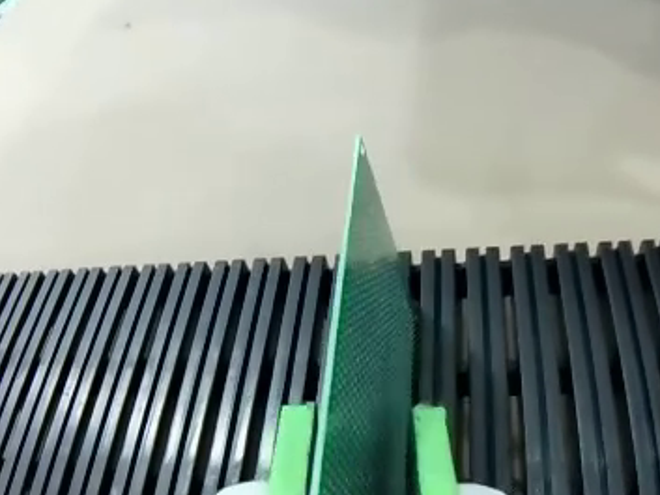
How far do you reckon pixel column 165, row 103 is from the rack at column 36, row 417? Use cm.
21.8 centimeters
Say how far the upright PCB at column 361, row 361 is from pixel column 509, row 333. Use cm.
8.2 centimeters
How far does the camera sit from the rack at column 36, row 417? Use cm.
22.4 centimeters
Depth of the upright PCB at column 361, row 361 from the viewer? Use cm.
15.0 centimeters
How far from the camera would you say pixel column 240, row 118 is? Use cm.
35.7 centimeters
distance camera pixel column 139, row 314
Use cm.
25.0 centimeters
